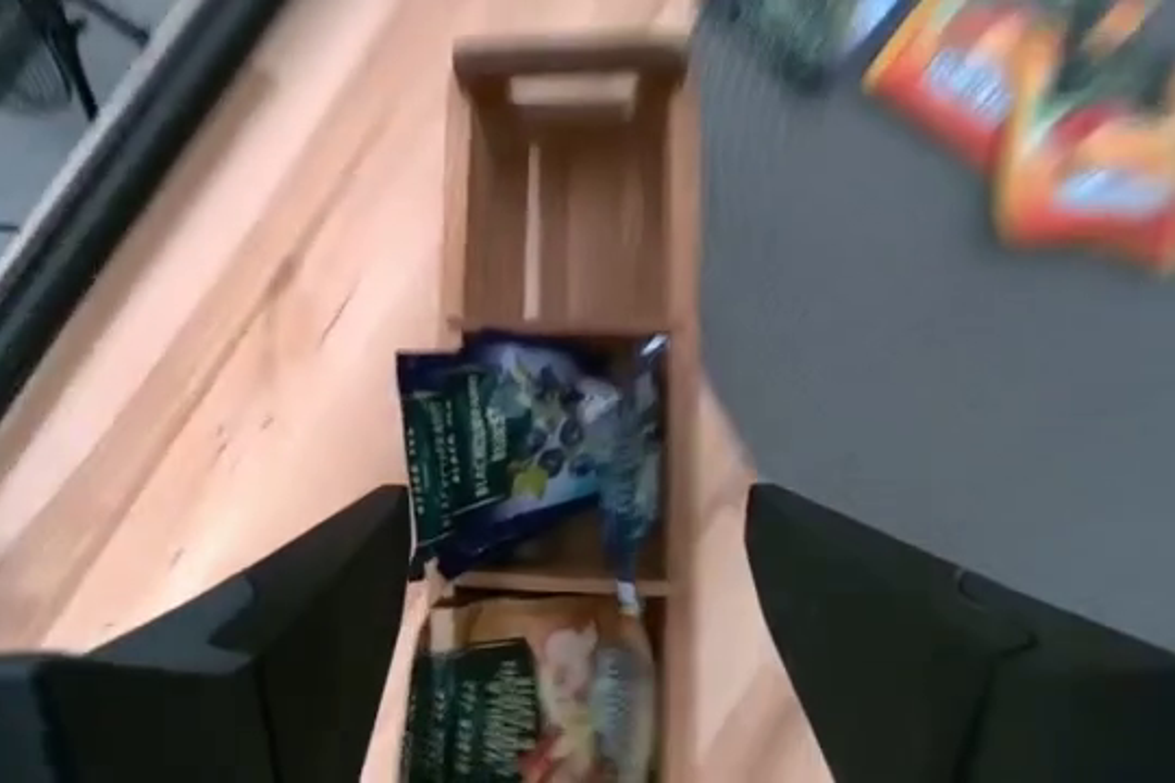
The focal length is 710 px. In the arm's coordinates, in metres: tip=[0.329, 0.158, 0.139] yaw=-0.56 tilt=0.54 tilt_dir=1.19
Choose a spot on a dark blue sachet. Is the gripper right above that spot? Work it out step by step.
Dark blue sachet: pixel (525, 444)
Spot straight below the gripper: (592, 524)
Gap right in the picture ≈ -0.019 m
Gap up in the picture ≈ 0.022 m
Picture right, in the arm's axes = (cos(yaw), sin(yaw)) = (cos(-0.56), sin(-0.56)) = (0.847, -0.531)
Picture up, in the arm's axes = (-sin(yaw), cos(yaw)) = (0.531, 0.847)
Move = gap right × picture right + gap up × picture up = -0.019 × (0.847, -0.531) + 0.022 × (0.531, 0.847) = (-0.004, 0.029) m
Target = tip + move = (0.329, 0.158) + (-0.004, 0.029) = (0.325, 0.187) m
Distance to move = √((-0.004)² + 0.029²) = 0.029 m
Lined up (within 0.02 m)? 0.029 ≥ 0.02, so no
